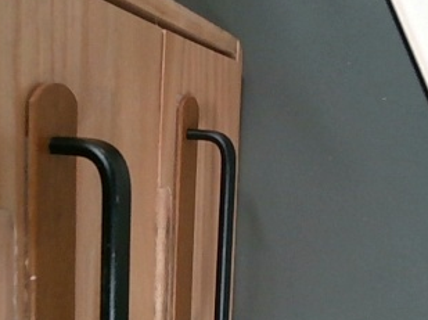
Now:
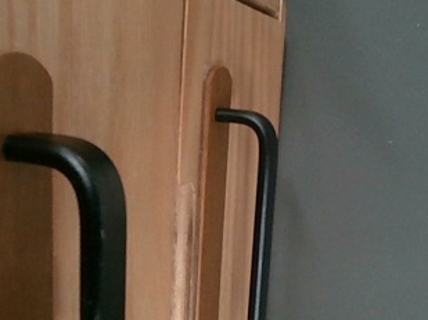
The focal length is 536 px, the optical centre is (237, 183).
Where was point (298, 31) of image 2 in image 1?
[252, 68]
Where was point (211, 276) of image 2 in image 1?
[185, 264]
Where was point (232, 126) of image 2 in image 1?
[199, 144]
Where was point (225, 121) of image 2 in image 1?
[194, 138]
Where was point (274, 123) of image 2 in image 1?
[234, 141]
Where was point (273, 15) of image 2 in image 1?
[231, 56]
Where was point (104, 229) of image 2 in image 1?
[118, 196]
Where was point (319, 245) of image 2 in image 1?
[275, 247]
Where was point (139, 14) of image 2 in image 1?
[130, 57]
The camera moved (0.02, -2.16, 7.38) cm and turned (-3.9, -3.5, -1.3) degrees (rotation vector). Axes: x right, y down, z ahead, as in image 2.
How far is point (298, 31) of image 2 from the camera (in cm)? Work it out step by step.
Same point in image 1: (252, 68)
Lens distortion: small
Without the rotation = (252, 68) rotated by (3.9, 3.5, 1.3) degrees = (289, 29)
Shift in x = 289 − 298 = -9 px, too small to triangulate
Estimated depth ≈ 38.9 cm
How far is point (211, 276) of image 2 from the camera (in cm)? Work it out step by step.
Same point in image 1: (185, 264)
Lens distortion: small
Without the rotation = (185, 264) rotated by (3.9, 3.5, 1.3) degrees = (217, 226)
Shift in y = 226 − 276 = -50 px
Pixels from centre = 226 − 183 = 43 px
Depth = (focal length × move down − pixels from centre × move ahead) / shift = (536 × (-2.16) − 43 × 7.38) / (-50) = (-1157.76 − 317.34) / (-50) = -1475.1 / (-50) = 29.5 cm
